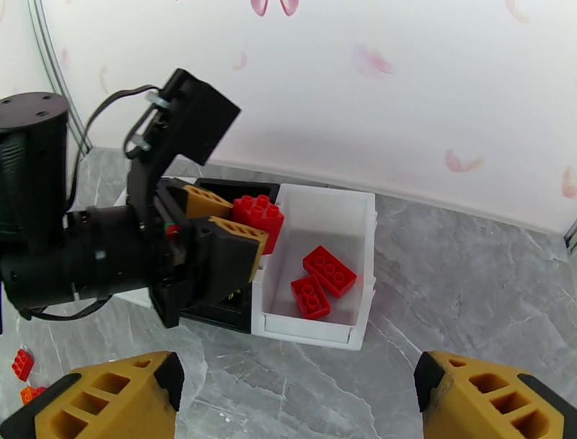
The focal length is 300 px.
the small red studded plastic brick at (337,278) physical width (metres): 0.036
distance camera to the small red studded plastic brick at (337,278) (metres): 0.365
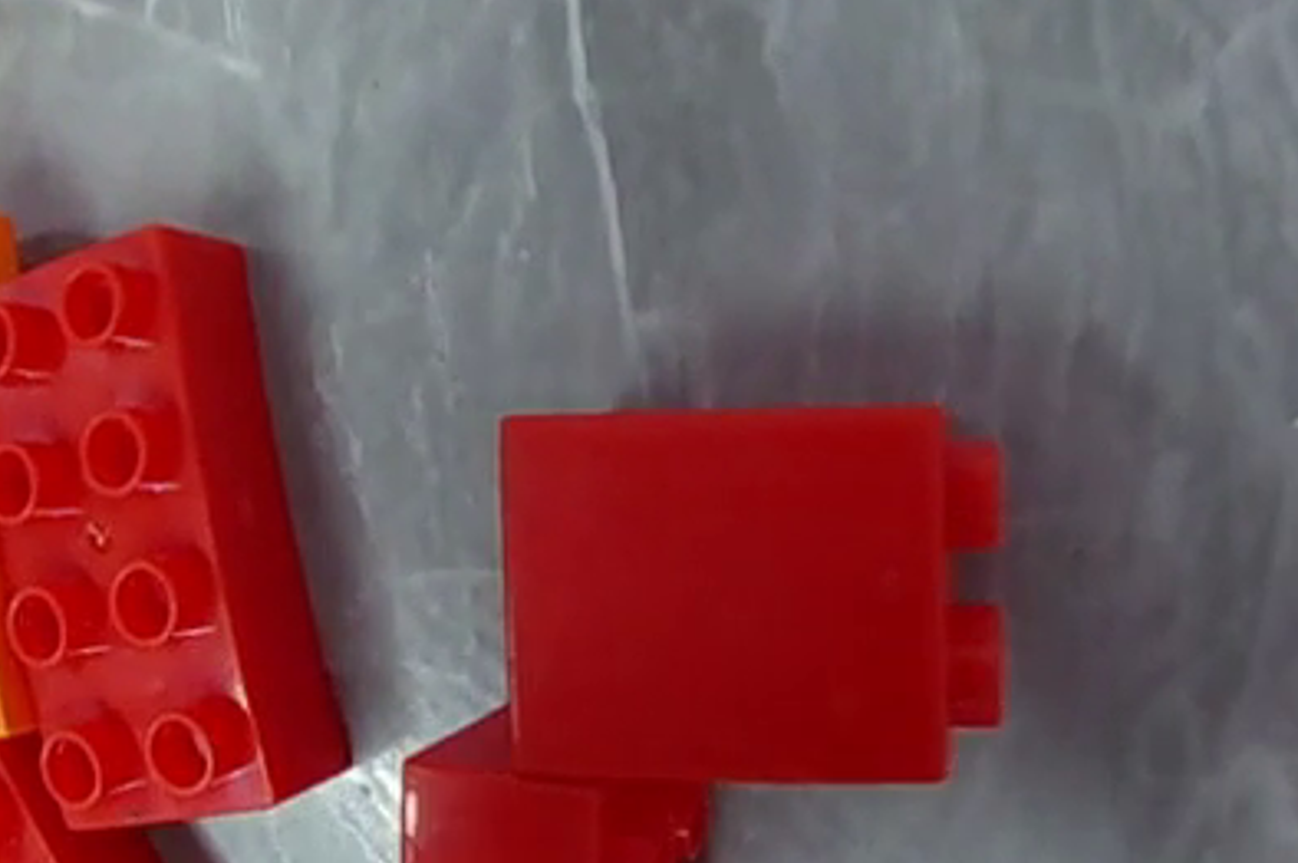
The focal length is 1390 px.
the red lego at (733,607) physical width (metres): 0.038
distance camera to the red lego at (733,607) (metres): 0.114
